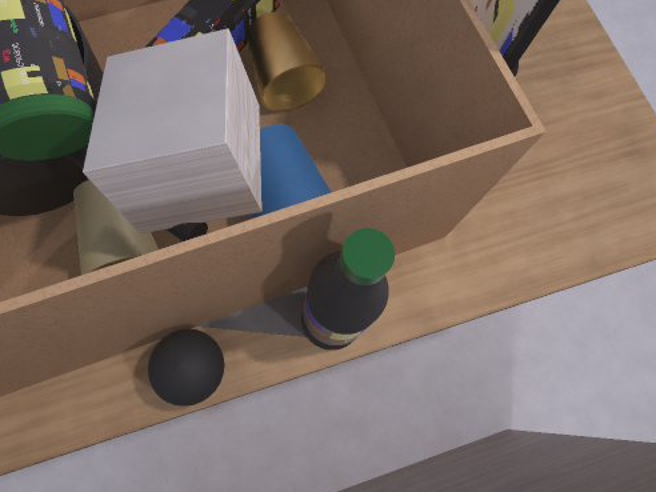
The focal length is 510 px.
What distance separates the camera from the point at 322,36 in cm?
61.2

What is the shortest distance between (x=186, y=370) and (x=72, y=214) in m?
0.222

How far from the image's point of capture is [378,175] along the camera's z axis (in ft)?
1.844

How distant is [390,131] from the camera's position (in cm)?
57.8

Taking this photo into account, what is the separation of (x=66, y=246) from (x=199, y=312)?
0.569 ft

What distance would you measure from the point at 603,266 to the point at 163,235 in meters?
0.464

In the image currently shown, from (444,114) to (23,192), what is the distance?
0.393 m

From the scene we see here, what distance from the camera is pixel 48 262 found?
50.2cm

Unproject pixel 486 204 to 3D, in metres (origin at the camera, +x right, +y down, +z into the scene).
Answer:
(0.172, -0.046, 0.566)

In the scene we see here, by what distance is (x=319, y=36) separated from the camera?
0.611 m

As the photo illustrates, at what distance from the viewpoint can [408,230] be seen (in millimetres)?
455

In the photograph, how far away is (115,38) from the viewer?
23.11 inches

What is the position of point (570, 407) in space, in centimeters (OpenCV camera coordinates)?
(62.6, 41.7, 136.6)

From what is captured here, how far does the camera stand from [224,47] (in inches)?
13.88
